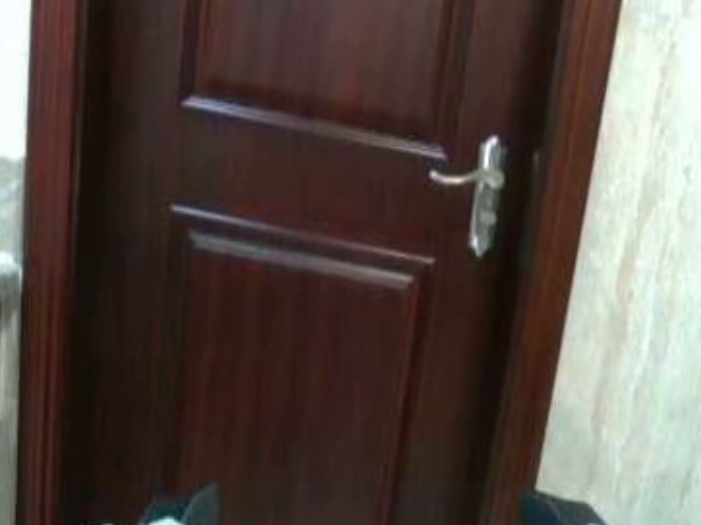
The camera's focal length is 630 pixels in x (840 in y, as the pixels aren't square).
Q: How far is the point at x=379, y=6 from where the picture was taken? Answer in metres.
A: Looks like 0.955 m.
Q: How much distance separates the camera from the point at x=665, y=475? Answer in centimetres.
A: 94.3 cm, roughly.
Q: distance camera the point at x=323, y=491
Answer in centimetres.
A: Estimated at 104.6 cm.
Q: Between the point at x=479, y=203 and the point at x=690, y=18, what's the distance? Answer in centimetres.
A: Around 33.5 cm.
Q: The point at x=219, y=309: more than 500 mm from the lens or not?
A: yes
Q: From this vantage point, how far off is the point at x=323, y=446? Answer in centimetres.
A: It's about 103.5 cm away.
